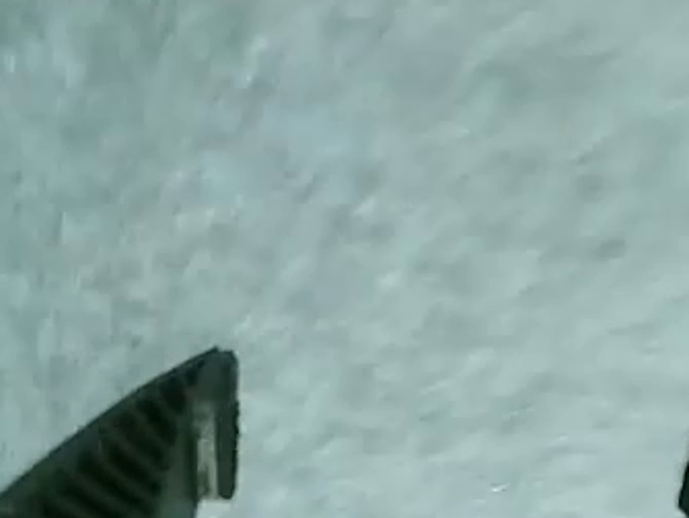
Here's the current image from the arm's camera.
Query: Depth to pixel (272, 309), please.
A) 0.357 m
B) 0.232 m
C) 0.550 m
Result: B
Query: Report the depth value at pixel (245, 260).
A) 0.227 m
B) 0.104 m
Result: A
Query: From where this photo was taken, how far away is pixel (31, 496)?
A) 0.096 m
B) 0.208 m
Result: A
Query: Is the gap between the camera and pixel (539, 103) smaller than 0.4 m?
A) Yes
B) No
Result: A
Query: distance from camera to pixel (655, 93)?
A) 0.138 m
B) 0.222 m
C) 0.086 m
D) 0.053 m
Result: B
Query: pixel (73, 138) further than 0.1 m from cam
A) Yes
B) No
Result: A
